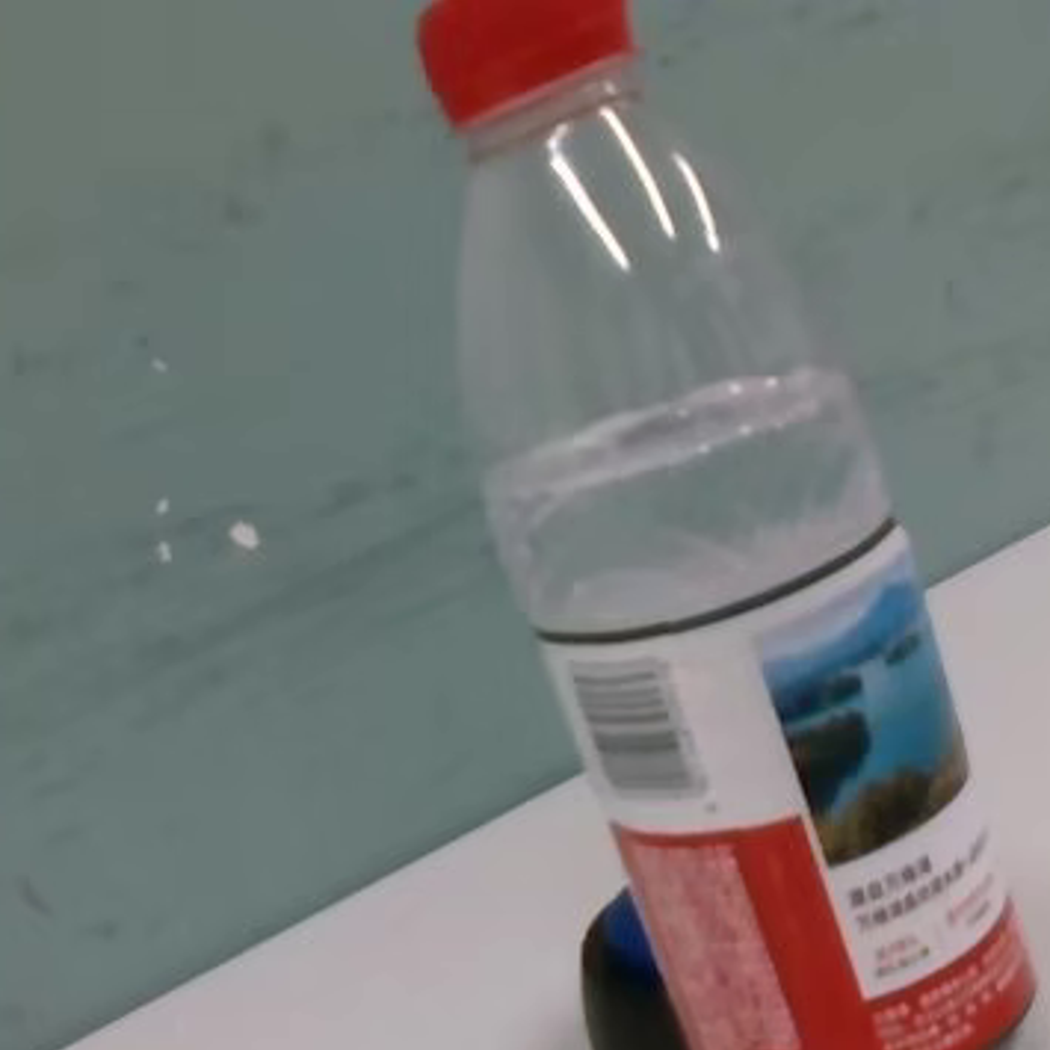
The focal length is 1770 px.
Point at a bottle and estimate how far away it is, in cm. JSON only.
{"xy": [702, 551], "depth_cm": 27.7}
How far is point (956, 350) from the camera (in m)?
0.677
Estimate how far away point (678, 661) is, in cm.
28.2
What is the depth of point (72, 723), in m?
0.546
